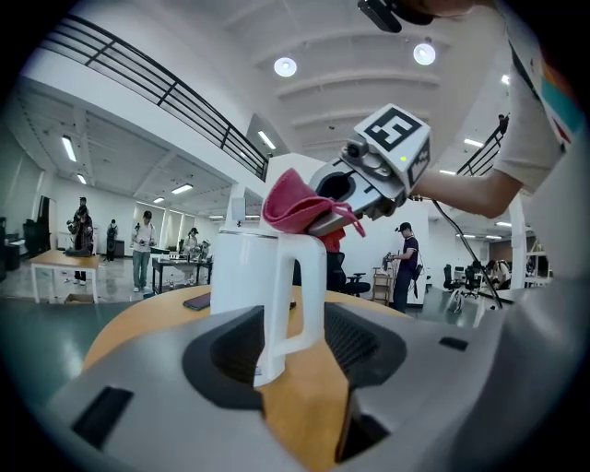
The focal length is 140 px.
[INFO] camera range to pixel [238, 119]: 9.7 feet
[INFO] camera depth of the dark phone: 1.3 feet
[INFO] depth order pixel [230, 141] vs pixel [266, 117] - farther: Pixel [266, 117]
